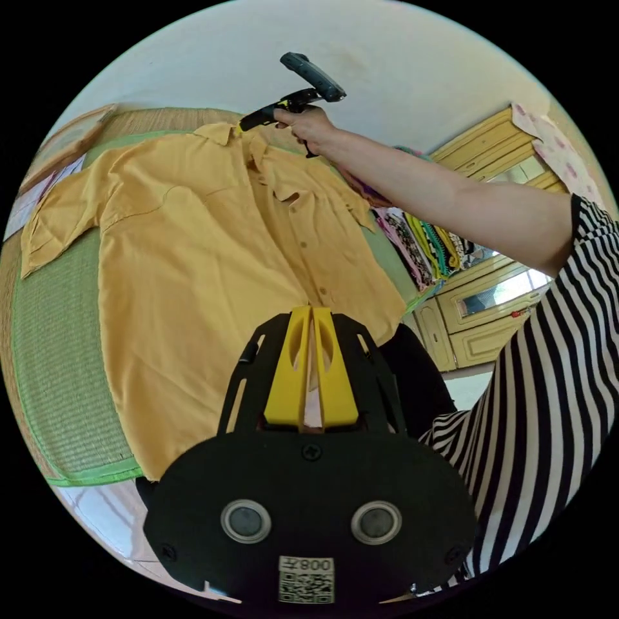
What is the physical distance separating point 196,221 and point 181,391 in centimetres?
26.9

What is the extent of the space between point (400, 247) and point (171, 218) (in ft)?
2.685

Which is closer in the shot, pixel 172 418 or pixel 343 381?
pixel 343 381

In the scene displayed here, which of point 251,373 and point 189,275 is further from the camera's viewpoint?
point 189,275

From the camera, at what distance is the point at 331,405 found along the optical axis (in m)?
0.066

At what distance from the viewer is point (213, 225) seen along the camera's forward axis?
266 mm

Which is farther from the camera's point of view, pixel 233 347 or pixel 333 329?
pixel 233 347

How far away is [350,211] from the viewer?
566 millimetres

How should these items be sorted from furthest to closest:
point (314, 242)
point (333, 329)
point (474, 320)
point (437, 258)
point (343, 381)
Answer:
point (474, 320) > point (437, 258) > point (314, 242) > point (333, 329) > point (343, 381)

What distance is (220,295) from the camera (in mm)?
250

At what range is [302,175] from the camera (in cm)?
47.9

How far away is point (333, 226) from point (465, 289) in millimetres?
1421

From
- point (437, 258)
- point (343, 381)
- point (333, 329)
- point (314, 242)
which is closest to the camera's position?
point (343, 381)

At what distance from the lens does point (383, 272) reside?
1.784 feet

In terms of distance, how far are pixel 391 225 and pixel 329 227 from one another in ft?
1.396

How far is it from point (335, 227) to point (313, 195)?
12.3cm

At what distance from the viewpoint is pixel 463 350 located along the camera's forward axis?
51.78 inches

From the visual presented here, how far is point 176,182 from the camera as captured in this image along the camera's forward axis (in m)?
0.246

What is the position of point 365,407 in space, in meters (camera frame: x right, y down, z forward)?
(0.021, 0.036, 0.064)

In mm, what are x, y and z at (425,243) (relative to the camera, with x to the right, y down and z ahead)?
(484, -307, 652)

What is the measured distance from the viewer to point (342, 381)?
0.075 m

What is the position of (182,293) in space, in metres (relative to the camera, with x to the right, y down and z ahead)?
(-0.184, -0.031, 0.220)

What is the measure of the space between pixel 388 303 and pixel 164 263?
53.8 cm
